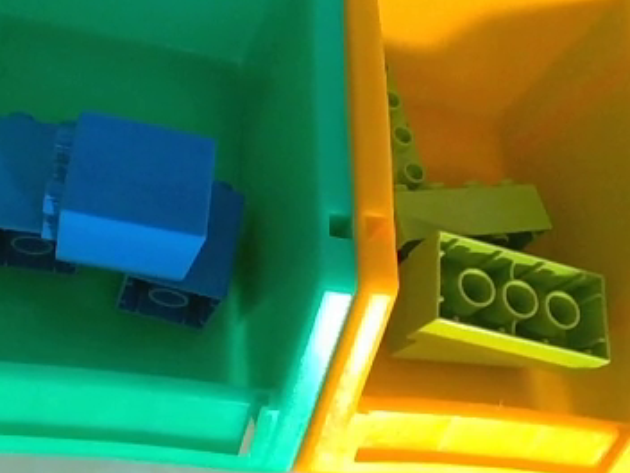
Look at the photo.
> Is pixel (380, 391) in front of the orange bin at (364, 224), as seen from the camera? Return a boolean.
False
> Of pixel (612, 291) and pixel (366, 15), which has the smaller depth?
Depth-wise, of pixel (612, 291) and pixel (366, 15), the nearer is pixel (366, 15).
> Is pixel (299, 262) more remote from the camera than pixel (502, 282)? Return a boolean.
False
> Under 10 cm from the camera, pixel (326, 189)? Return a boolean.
False
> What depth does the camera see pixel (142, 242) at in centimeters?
Along the camera's viewing axis, pixel (142, 242) is 18.5 cm out.
